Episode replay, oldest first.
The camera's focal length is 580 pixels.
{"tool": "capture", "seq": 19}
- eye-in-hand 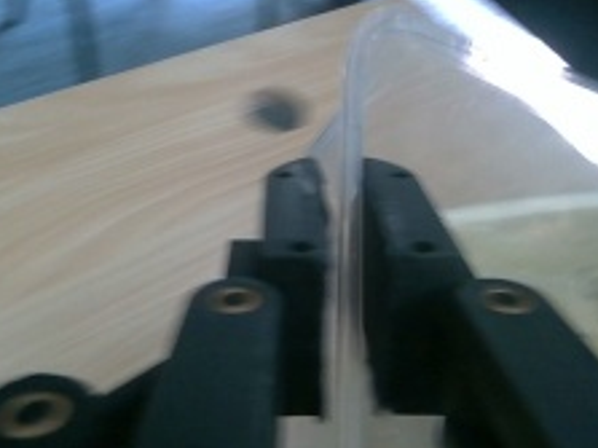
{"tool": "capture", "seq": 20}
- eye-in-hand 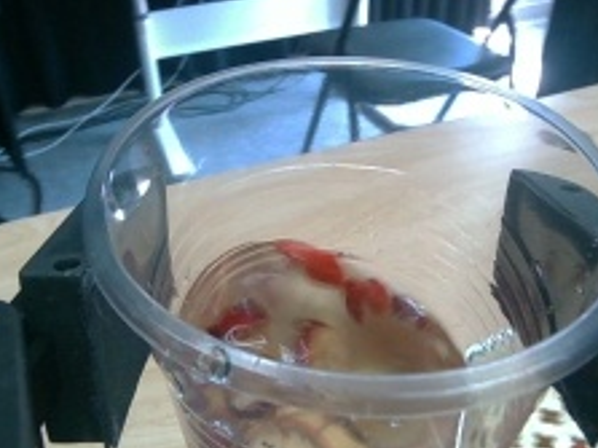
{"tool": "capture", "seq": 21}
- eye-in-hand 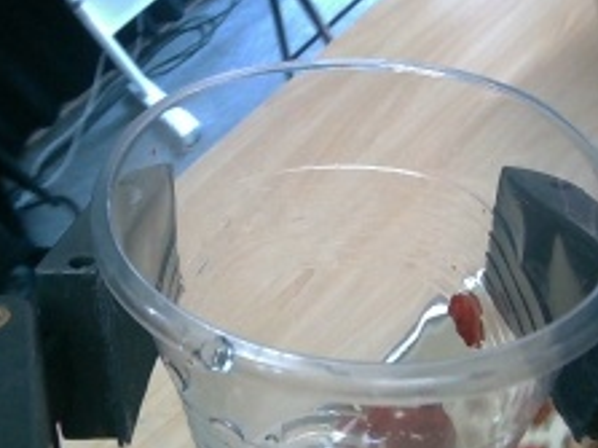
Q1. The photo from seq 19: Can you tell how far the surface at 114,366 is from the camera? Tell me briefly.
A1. Maybe 32.5 centimetres.

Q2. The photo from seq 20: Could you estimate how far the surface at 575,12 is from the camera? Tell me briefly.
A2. 148.4 centimetres or so.

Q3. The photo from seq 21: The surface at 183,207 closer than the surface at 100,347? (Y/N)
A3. N

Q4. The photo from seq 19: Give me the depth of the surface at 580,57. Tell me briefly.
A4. Close to 133.4 centimetres.

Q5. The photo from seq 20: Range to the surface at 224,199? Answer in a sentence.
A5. It's roughly 12.7 centimetres from the lens.

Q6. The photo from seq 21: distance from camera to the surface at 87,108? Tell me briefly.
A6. Roughly 202.9 centimetres from the viewpoint.

